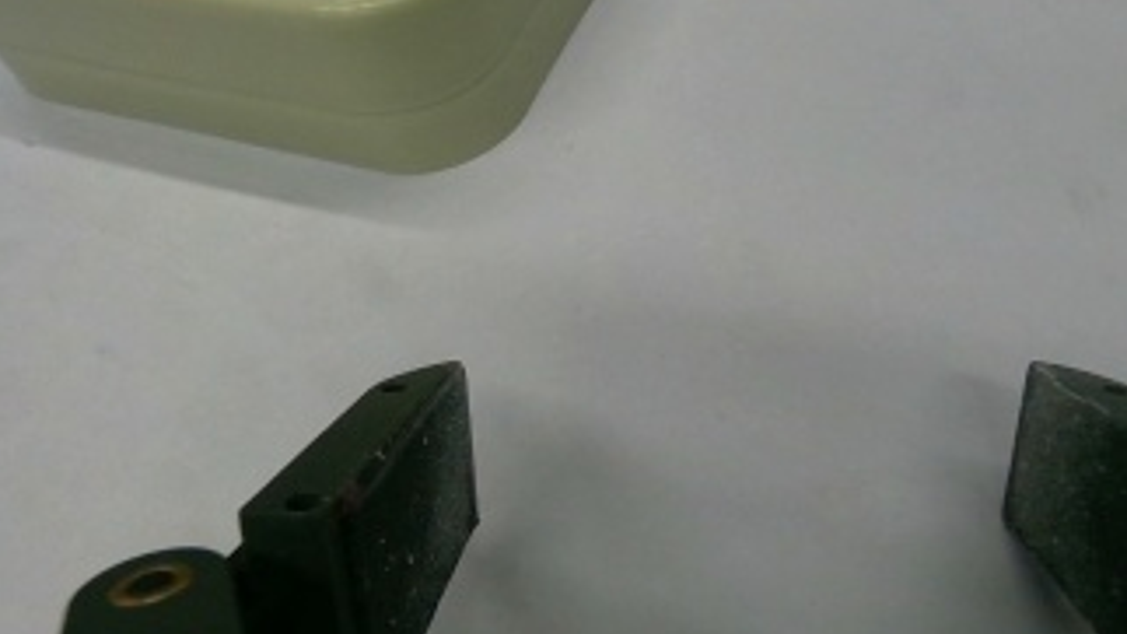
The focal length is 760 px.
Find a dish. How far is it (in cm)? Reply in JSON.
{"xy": [285, 68], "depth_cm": 12.9}
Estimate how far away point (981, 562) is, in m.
0.102
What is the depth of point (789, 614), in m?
0.100
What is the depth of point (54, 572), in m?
0.110
